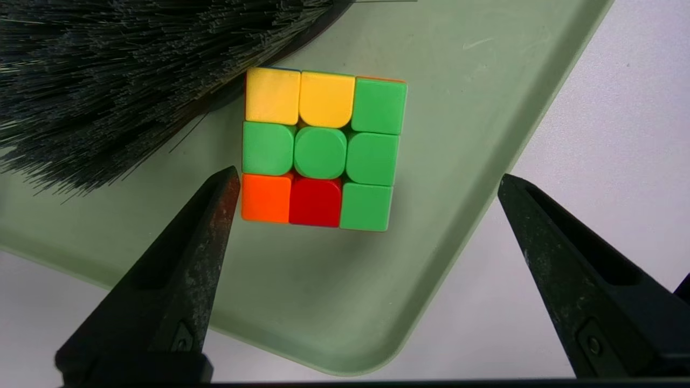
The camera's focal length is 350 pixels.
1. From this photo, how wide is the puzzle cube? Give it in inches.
roughly 2.1 inches
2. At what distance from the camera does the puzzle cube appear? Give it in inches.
roughly 4.8 inches
